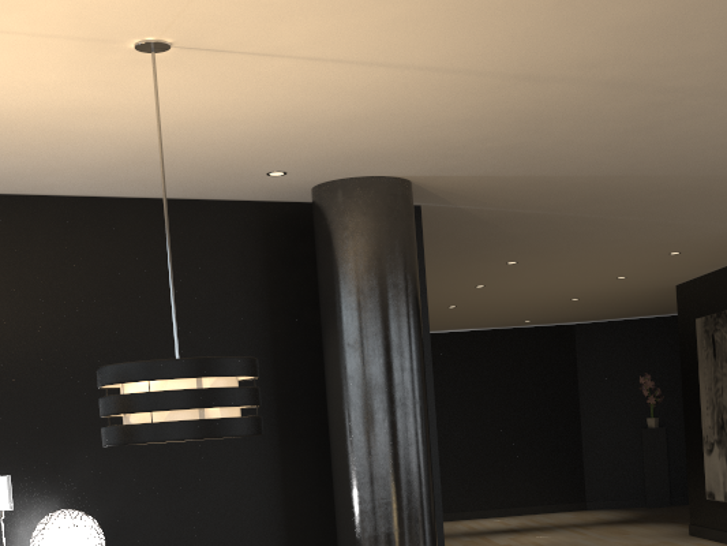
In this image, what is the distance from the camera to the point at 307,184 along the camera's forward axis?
6.63m

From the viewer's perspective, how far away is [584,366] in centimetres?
1748

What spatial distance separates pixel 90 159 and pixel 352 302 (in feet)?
5.03

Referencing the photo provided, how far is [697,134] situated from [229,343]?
269cm

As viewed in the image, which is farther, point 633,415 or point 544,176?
point 633,415

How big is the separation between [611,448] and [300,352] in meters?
11.3

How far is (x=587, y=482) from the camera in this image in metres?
17.3

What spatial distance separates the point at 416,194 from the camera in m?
7.10

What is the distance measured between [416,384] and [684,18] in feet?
8.96

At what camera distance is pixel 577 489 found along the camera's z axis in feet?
56.7

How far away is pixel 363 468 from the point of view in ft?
20.8

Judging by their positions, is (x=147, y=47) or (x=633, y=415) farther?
(x=633, y=415)

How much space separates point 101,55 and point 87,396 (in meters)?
2.53

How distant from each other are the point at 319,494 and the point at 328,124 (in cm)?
238

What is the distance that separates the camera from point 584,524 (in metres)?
15.0

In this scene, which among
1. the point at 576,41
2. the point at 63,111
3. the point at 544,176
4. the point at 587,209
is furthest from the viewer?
the point at 587,209

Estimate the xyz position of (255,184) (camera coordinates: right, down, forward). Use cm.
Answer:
(-56, -45, 654)

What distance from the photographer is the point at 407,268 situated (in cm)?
654

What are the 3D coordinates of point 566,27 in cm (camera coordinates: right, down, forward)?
(70, -83, 433)

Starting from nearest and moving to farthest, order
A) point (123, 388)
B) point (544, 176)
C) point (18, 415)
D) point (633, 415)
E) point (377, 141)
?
point (123, 388) < point (377, 141) < point (18, 415) < point (544, 176) < point (633, 415)

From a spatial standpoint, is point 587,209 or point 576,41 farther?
point 587,209

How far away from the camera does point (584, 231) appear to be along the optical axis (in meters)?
8.91

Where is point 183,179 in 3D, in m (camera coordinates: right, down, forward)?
(-0.91, -0.46, 6.29)
